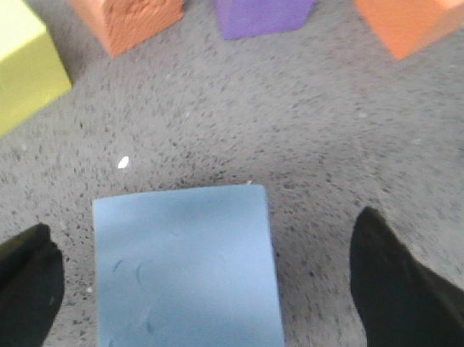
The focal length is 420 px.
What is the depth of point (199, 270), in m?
0.135
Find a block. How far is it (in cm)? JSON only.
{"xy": [6, 73], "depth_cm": 22.0}
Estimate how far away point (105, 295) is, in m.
0.131
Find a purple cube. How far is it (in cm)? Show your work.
Position in the image: (249, 8)
Edges: (216, 11), (310, 11)
Size in the image = 310 - 216 = 94 px
Actual size: about 6.4 cm
Depth = focal length * actual size / size in the image = 420 * 6.4 / 94 = 28.6 cm
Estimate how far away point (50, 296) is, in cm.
9.3
